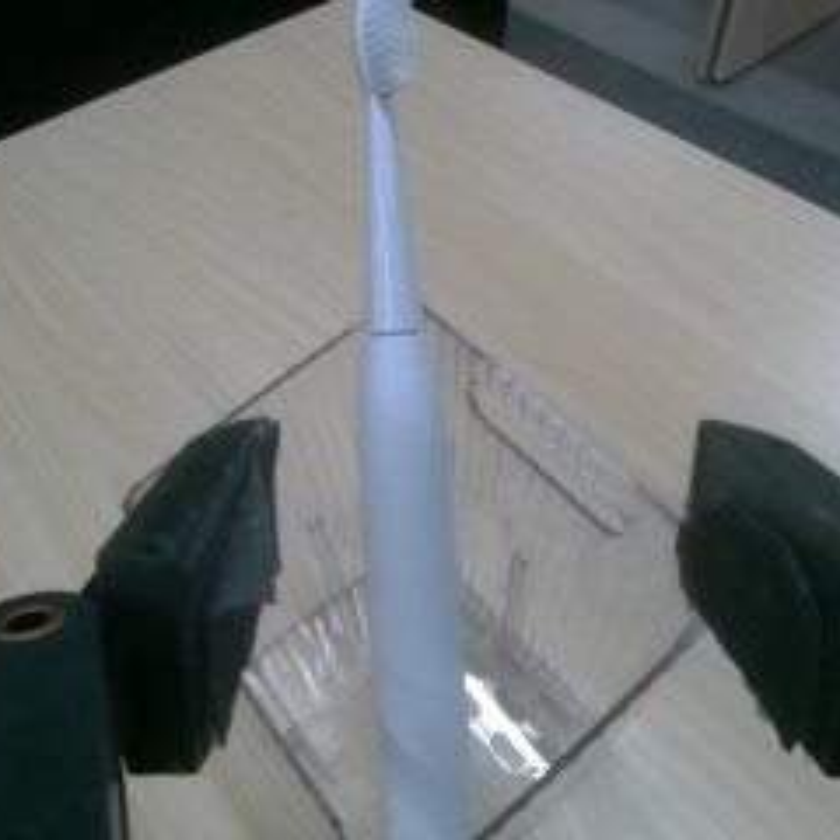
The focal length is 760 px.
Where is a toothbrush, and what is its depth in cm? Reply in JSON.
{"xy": [400, 579], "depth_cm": 18.9}
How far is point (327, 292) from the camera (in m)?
0.371
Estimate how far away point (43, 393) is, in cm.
34.1
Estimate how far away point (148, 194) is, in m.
0.425
